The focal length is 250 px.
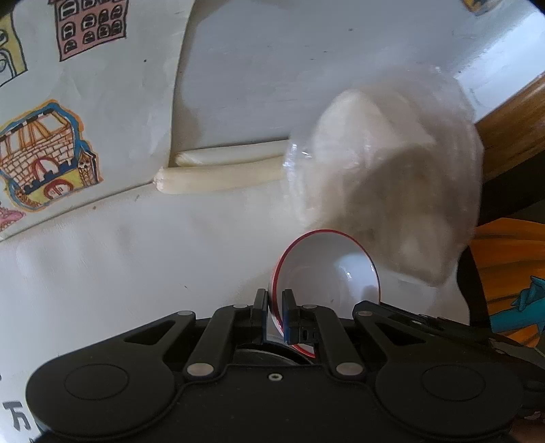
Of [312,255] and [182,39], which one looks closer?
[182,39]

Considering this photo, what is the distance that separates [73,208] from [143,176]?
0.074m

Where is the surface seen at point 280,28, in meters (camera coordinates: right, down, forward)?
(0.003, -0.134, 0.128)

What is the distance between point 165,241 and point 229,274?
60mm

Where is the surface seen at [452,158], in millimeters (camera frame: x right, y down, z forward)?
(130, -52, 146)

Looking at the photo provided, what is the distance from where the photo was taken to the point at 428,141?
13.1 centimetres

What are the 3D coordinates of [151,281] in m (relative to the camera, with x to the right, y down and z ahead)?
(-0.098, 0.041, 0.181)

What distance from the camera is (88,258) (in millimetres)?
165

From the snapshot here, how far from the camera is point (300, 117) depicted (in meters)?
0.233

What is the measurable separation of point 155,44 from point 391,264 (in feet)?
0.849

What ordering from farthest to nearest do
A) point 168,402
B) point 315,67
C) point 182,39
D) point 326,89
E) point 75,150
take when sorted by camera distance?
1. point 326,89
2. point 315,67
3. point 75,150
4. point 182,39
5. point 168,402

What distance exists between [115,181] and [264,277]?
0.157 m

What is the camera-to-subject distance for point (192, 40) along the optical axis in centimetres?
11.2

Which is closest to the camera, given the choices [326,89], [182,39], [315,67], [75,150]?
[182,39]

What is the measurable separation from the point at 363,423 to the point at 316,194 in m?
0.164

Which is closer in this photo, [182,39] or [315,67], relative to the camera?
[182,39]

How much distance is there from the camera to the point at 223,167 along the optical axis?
0.215 meters

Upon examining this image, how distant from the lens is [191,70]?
13.5 cm

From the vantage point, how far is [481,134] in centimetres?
23.8

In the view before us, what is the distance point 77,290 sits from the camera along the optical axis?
15.4 centimetres

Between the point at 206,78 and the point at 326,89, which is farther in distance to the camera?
the point at 326,89

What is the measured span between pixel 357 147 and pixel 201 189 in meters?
0.138

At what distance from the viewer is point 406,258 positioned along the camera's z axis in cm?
21.4
